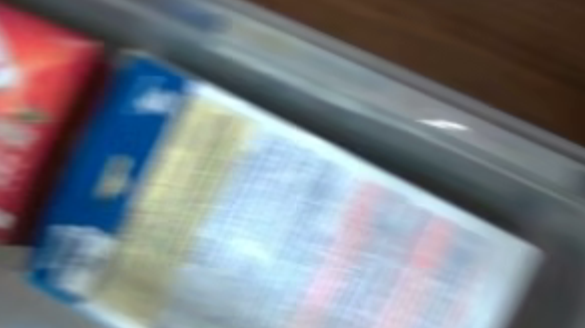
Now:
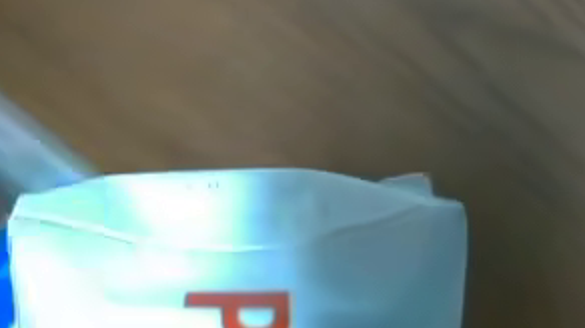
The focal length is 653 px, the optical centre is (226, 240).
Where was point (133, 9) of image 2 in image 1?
out of view
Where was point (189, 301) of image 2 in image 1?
moved
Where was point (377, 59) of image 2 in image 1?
out of view
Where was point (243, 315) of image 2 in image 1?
out of view
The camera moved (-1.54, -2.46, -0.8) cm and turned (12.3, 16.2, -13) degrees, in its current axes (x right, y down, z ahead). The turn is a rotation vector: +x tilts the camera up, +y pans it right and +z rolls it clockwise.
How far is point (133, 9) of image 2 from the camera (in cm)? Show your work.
Match in image 1: out of view, so can't triangulate
Depth: about 31.7 cm
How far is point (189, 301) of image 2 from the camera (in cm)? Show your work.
Match in image 1: it moved, so can't triangulate
Depth: about 6.4 cm
